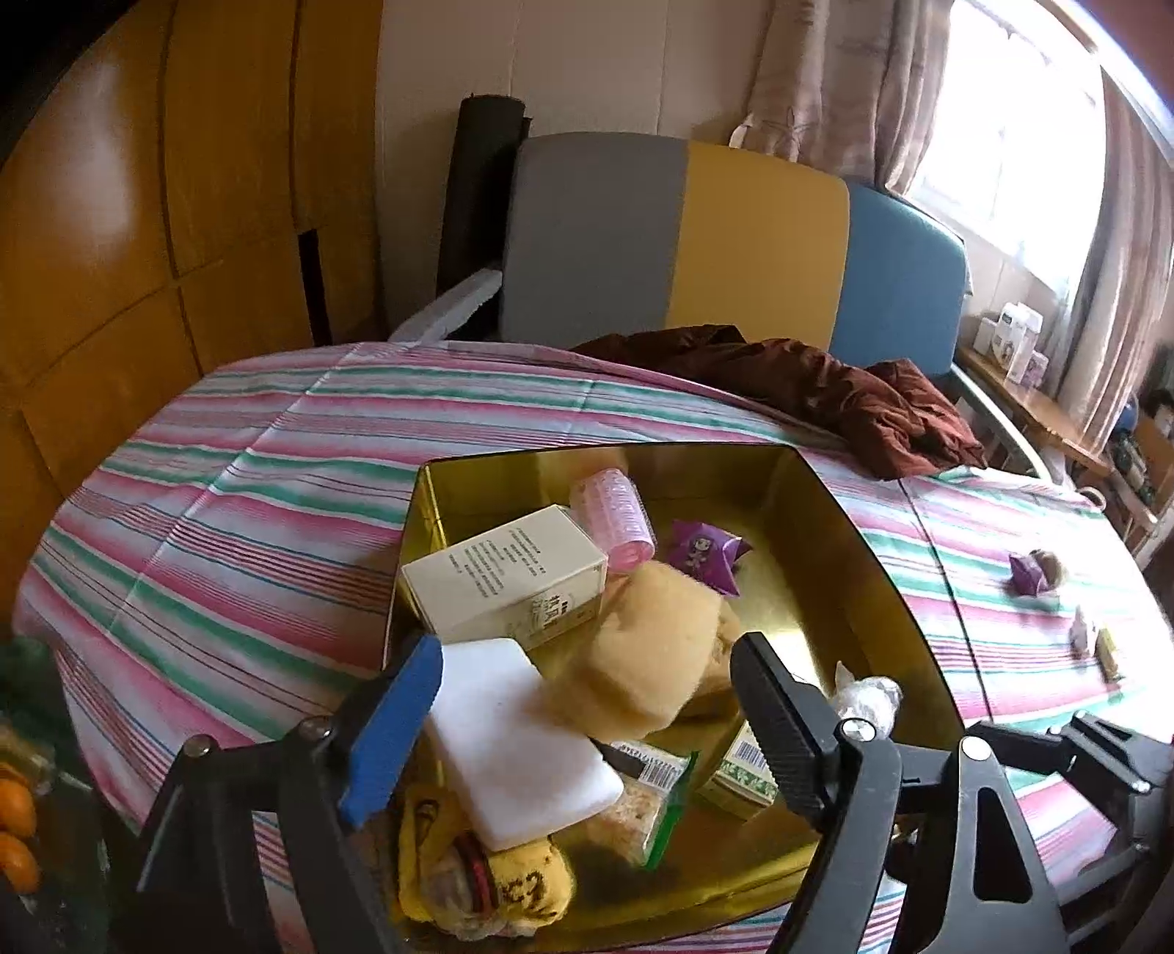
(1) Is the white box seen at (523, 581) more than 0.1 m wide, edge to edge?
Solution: No
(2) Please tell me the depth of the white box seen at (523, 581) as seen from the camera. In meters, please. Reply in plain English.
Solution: 0.217 m from the camera.
